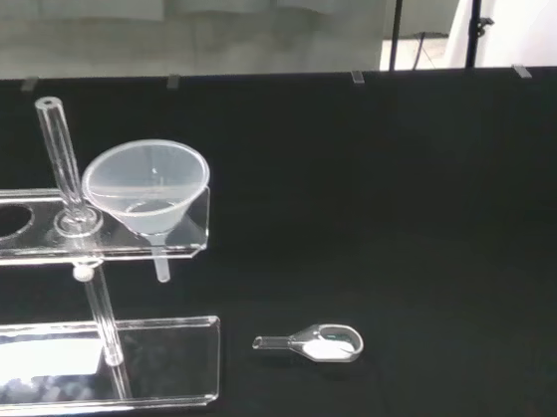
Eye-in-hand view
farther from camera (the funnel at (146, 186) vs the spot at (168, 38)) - The spot at (168, 38).
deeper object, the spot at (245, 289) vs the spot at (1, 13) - The spot at (1, 13).
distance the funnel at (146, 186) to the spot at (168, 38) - 0.984 metres.
